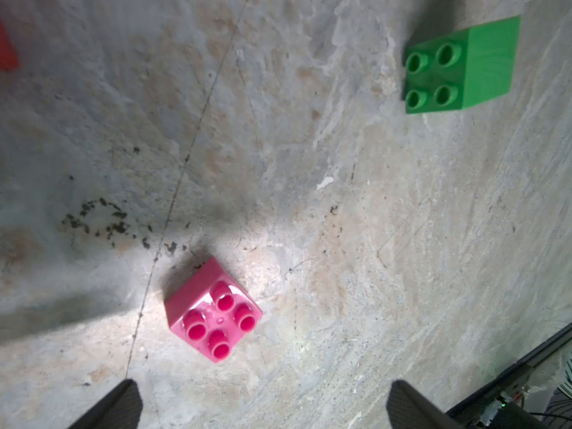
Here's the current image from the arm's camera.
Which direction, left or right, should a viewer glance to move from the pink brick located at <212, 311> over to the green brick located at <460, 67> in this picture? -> right
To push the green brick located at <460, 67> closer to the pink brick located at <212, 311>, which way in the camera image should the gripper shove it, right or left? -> left
